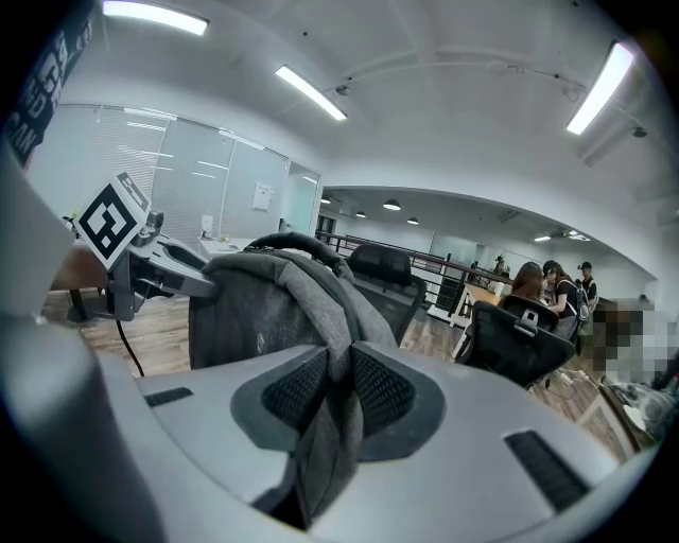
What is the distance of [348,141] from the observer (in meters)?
3.03

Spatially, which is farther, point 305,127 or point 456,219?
point 456,219

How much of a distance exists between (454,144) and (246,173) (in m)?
3.46

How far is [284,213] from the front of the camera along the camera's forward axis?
3.53 m

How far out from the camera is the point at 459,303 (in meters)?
2.26

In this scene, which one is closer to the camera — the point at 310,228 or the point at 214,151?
the point at 214,151

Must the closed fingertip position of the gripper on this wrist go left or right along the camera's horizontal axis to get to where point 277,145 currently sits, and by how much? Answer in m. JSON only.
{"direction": "left", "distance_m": 1.168}

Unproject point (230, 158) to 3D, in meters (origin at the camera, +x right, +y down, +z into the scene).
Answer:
(-1.726, -1.684, 1.881)

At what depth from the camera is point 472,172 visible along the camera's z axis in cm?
188.5

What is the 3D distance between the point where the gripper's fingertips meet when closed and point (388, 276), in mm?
750

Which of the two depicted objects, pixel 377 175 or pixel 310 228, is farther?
pixel 310 228

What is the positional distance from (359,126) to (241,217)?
293.7cm

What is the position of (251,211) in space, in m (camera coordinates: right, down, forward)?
(-1.580, -0.978, 2.484)

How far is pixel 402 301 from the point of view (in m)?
0.79

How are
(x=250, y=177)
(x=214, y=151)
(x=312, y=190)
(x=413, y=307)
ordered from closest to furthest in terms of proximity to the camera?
(x=413, y=307)
(x=214, y=151)
(x=250, y=177)
(x=312, y=190)

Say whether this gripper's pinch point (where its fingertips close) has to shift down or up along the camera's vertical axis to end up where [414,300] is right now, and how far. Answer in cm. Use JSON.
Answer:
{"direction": "down", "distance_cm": 11.6}

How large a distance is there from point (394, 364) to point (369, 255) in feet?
2.60

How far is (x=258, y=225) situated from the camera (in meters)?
2.67

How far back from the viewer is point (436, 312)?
2.73m

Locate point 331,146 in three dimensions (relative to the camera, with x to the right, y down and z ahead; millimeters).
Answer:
(-263, -2822, 3210)

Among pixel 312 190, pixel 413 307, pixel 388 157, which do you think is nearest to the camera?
pixel 413 307

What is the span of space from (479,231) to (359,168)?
3.69 m

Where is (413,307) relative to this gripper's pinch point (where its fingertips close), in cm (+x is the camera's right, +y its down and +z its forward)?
(36.6, 14.8, 65.9)

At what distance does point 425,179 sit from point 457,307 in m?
2.21

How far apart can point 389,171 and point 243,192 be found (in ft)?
8.58

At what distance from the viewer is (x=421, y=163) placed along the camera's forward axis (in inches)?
91.26

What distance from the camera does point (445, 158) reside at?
6.813 feet
